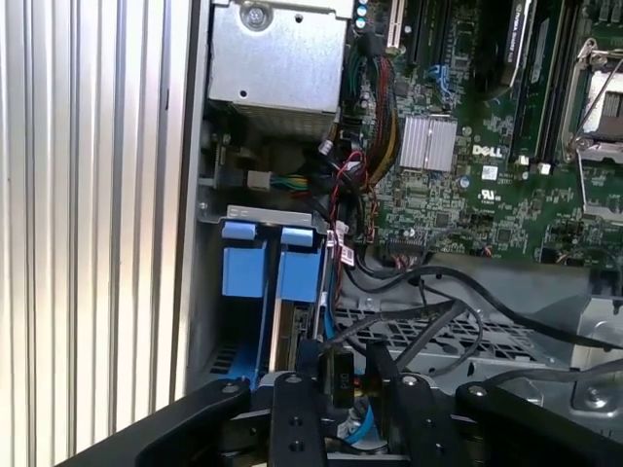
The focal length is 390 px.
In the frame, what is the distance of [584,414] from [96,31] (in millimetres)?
496

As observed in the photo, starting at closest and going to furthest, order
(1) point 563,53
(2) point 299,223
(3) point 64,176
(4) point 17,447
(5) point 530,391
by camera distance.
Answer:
(2) point 299,223
(5) point 530,391
(1) point 563,53
(3) point 64,176
(4) point 17,447

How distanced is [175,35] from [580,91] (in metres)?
0.351

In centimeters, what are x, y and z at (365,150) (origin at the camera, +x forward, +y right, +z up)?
(32.4, 4.6, 7.4)

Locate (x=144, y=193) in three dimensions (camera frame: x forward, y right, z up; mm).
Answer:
(351, -152, 42)

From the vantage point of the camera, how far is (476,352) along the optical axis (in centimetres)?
28.3

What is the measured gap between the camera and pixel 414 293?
1.174ft

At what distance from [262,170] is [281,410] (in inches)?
8.73

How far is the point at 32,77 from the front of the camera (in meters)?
0.332

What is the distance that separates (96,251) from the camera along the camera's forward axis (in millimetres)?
354

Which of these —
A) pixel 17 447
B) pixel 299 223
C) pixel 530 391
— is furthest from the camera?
pixel 17 447

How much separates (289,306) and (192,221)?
0.069m

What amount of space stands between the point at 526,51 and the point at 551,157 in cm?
10.3

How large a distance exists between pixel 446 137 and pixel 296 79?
183 mm

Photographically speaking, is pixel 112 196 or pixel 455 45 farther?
pixel 112 196

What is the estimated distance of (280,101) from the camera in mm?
183

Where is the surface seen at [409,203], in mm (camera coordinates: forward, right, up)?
(335, 86, 30)

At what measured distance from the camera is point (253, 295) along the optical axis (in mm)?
206

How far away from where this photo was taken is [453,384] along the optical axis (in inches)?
10.80

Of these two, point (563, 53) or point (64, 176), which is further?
point (64, 176)

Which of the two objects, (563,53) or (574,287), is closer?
(563,53)

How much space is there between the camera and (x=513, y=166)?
33.3 centimetres

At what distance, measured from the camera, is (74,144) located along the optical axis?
1.118ft
